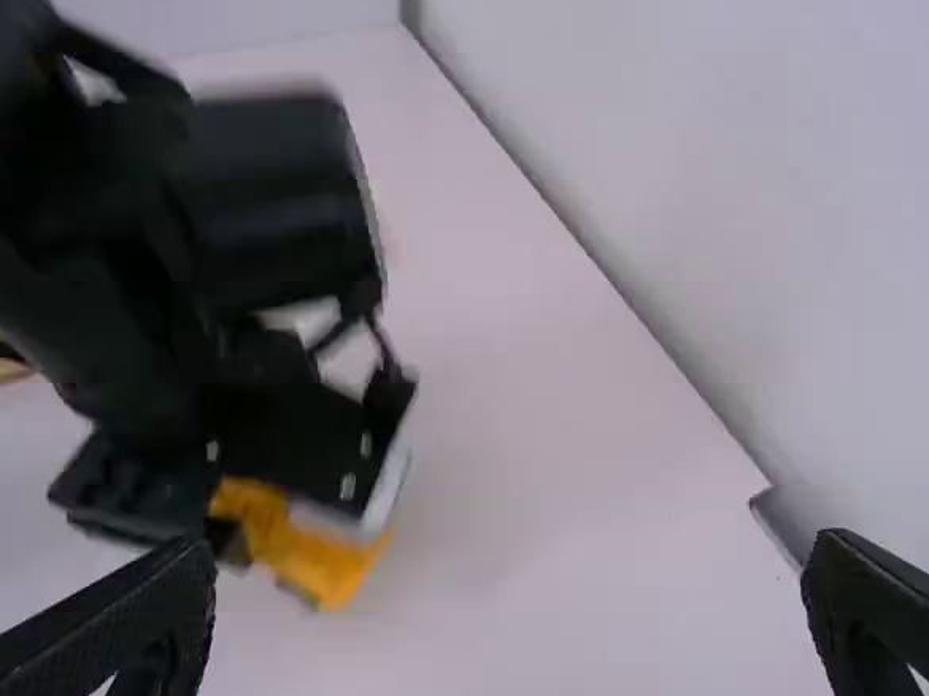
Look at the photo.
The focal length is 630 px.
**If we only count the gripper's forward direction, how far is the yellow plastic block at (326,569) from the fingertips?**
about 15.7cm

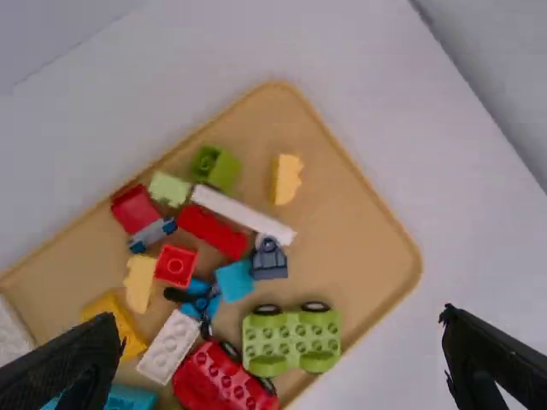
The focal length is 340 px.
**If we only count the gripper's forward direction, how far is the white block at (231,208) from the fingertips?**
about 19.5cm

